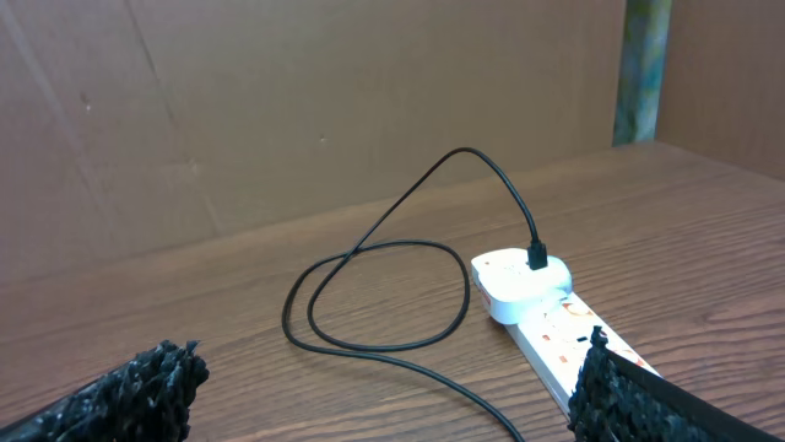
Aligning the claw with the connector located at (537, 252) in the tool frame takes 0.115 metres right and 0.082 metres down.
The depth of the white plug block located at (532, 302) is 0.307 metres.
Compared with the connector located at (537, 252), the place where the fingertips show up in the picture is lower.
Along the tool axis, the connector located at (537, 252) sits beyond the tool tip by 0.202 metres.
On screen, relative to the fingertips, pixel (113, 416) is lower.
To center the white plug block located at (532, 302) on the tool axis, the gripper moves 0.110 metres right and 0.115 metres down.
